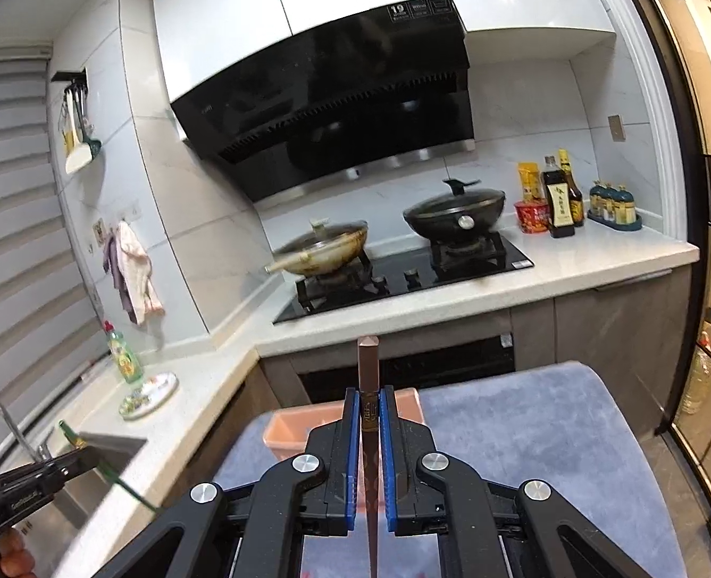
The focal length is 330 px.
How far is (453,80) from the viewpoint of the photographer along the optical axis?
0.838 meters

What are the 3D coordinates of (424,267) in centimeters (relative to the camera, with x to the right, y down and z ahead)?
(21.3, -6.9, 101.4)

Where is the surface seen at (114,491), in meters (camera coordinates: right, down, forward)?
(-0.466, 0.364, 0.406)

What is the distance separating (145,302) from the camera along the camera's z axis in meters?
0.853

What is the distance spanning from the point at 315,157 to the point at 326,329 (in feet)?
2.178

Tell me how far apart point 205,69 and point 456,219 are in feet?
2.967

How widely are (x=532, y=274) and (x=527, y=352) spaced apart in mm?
203

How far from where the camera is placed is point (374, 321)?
2.578 ft

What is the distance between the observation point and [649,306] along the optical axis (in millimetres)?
643

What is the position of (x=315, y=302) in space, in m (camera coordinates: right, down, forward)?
(-0.124, 0.041, 1.012)

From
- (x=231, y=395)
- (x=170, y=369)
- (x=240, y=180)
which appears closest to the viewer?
(x=231, y=395)

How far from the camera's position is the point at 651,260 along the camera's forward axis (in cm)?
59.3

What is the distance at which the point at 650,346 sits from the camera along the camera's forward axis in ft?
2.231

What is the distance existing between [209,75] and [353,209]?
29.83 inches

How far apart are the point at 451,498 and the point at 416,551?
1.112 ft

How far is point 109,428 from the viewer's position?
0.644m

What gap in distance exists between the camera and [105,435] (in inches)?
24.26

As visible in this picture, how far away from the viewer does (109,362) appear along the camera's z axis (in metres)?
0.944

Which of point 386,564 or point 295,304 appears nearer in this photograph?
point 386,564

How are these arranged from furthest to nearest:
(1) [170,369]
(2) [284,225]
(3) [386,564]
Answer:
(2) [284,225] → (1) [170,369] → (3) [386,564]

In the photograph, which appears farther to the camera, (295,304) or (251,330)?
(295,304)

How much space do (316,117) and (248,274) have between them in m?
0.613

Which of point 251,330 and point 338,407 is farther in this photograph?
point 251,330
